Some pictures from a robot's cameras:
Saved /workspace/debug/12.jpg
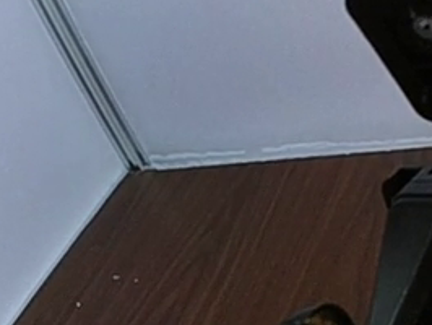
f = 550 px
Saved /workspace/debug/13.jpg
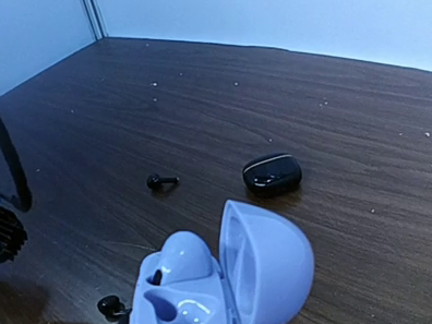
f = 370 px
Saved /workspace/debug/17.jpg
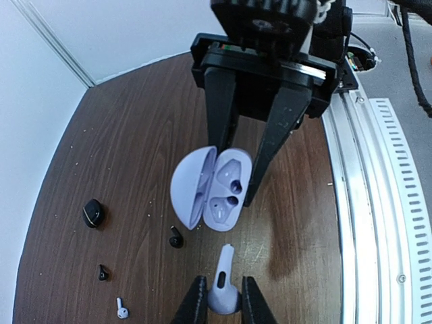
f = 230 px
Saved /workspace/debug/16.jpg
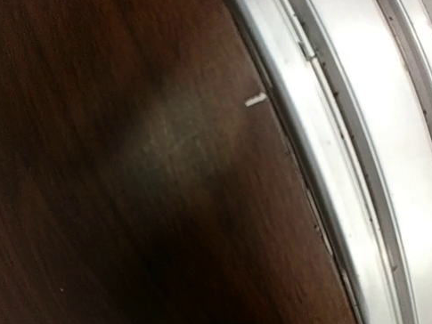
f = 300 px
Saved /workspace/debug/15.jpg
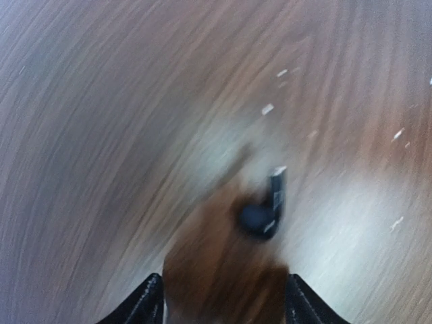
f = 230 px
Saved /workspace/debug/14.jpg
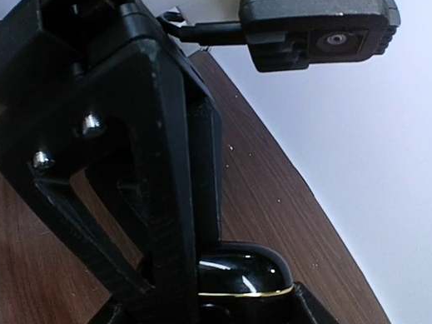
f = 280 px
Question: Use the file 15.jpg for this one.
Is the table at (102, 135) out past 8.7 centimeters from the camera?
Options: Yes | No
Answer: Yes

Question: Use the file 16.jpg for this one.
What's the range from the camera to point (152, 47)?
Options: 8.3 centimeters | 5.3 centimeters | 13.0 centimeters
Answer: 8.3 centimeters

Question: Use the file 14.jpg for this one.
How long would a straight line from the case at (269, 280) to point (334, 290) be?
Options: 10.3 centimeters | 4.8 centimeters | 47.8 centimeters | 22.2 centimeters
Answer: 47.8 centimeters

